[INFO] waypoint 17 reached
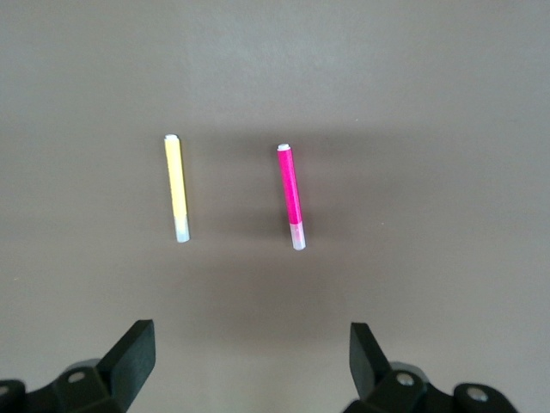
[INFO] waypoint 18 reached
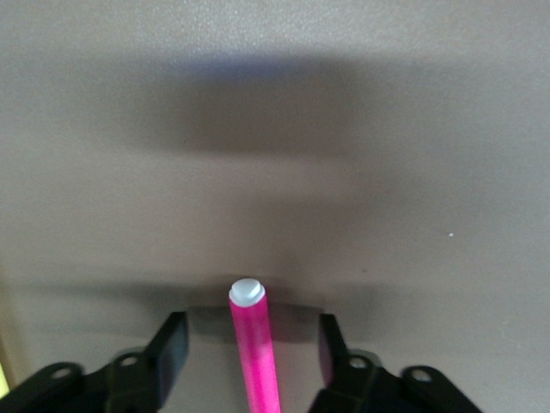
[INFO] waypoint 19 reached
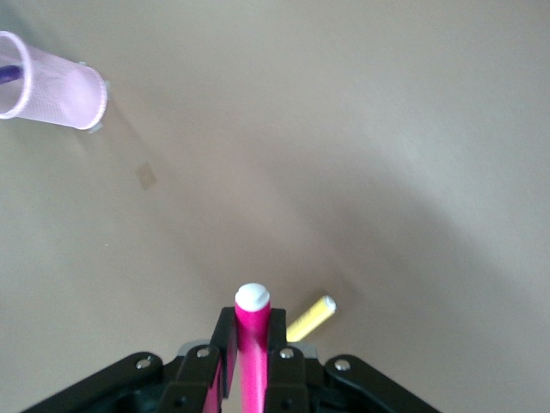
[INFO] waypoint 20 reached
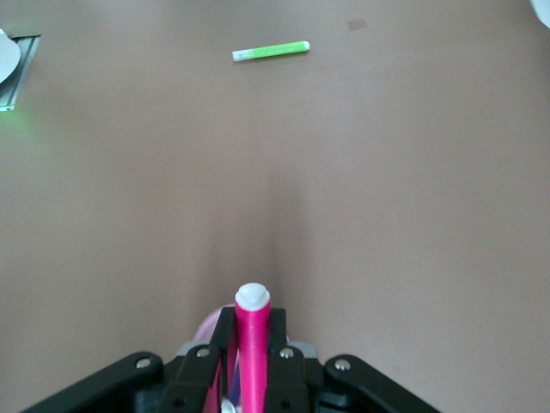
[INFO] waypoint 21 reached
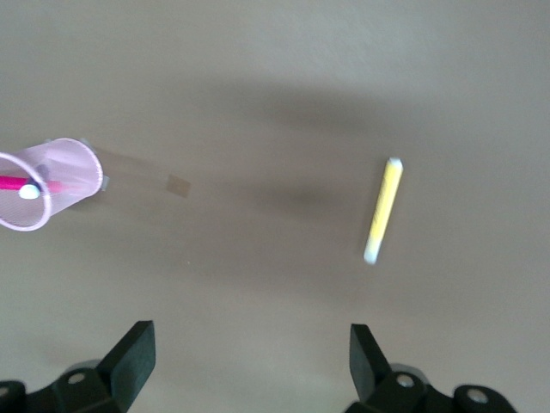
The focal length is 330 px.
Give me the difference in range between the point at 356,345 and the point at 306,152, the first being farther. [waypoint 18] Subtracting the depth of the point at 306,152 from that of the point at 356,345 gives 0.034 m.
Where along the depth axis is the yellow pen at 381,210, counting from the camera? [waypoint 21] Looking through the camera, the yellow pen at 381,210 is about 0.398 m away.
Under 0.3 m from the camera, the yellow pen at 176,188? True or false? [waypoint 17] False
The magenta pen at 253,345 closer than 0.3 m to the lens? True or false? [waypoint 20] True
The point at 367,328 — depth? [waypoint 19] From the lens, the point at 367,328 is about 0.330 m away.
